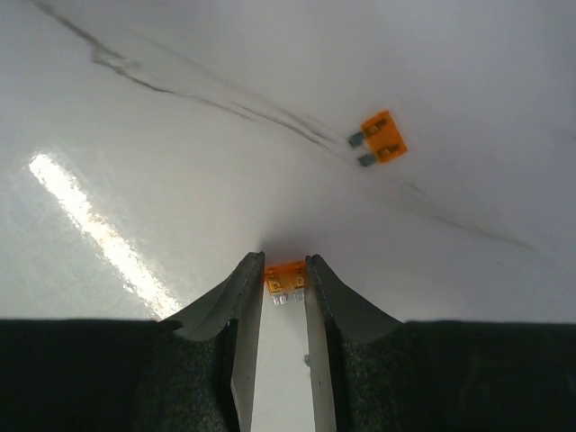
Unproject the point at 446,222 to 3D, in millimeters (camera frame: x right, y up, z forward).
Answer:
(67, -2, 151)

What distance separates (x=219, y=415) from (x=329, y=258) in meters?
0.10

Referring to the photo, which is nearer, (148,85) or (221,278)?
(148,85)

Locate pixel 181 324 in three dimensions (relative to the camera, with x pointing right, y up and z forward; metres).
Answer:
(-0.023, -0.022, 0.074)

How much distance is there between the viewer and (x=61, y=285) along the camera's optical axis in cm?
15.5

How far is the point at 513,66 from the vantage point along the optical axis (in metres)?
0.14

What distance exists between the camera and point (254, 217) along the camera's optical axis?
0.15m

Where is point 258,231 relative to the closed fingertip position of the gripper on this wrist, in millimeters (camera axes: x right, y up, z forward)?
(-8, 12, 2)

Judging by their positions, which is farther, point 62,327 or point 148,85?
point 148,85

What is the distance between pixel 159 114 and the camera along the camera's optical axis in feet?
0.45

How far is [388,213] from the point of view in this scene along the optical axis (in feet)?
0.49

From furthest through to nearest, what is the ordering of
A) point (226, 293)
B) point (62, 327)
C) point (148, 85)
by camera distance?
1. point (148, 85)
2. point (226, 293)
3. point (62, 327)

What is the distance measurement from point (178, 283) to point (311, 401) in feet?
0.29

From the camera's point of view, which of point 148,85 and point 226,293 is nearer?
point 226,293

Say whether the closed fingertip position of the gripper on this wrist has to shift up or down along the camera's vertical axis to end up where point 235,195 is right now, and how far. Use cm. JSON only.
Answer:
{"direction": "up", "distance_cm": 2.7}

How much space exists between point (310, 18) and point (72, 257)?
5.46 inches

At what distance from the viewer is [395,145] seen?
14.0 cm

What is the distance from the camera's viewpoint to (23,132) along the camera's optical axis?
0.454 feet

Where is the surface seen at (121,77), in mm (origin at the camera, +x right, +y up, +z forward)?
(-64, 54, 134)

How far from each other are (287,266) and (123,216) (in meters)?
0.07

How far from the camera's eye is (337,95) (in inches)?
5.39

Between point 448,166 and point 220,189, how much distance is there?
95 mm

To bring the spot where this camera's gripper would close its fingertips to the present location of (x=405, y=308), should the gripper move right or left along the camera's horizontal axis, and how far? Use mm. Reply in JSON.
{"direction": "right", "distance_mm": 58}

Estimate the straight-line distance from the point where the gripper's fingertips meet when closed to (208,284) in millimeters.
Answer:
34

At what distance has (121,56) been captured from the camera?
0.13 meters

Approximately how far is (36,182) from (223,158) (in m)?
0.08

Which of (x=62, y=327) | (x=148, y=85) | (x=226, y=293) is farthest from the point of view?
(x=148, y=85)
